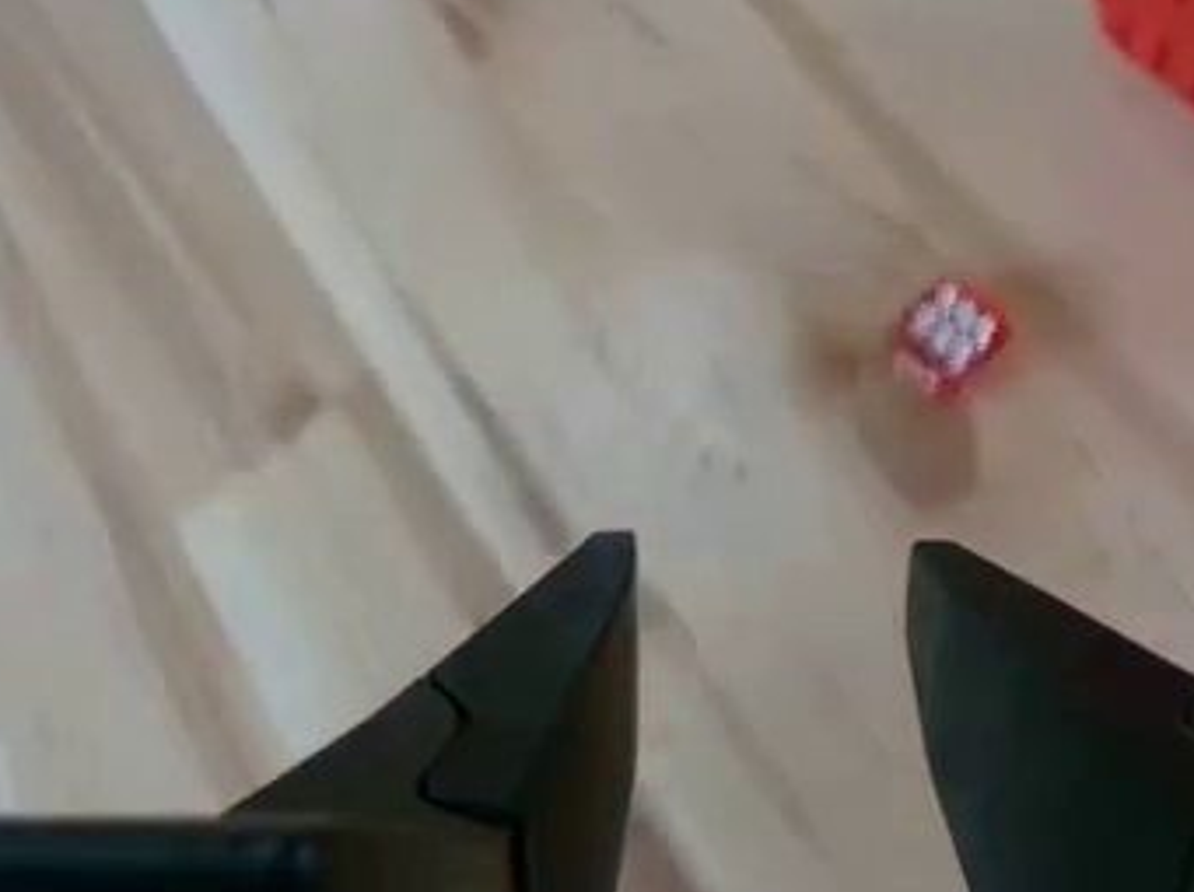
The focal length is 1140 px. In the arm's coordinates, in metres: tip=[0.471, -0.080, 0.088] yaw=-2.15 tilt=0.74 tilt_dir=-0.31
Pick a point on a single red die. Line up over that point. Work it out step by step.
Single red die: at (950, 337)
Where the gripper would land: (849, 685)
Error right in the image ~ 0.019 m
Error up in the image ~ 0.046 m
Image right, in the arm's axes = (cos(yaw), sin(yaw)) = (cos(-2.15), sin(-2.15)) = (-0.547, -0.837)
Image up, in the arm's axes = (-sin(yaw), cos(yaw)) = (0.837, -0.547)
Move = error right * image right + error up * image up = 0.019 * (-0.547, -0.837) + 0.046 * (0.837, -0.547) = (0.028, -0.041) m
Target = tip + move = (0.471, -0.080) + (0.028, -0.041) = (0.499, -0.121) m
Length of the move = sqrt(0.028**2 + (-0.041)**2) = 0.050 m
Already lined up (within 0.02 m)? 0.050 >= 0.02, so no
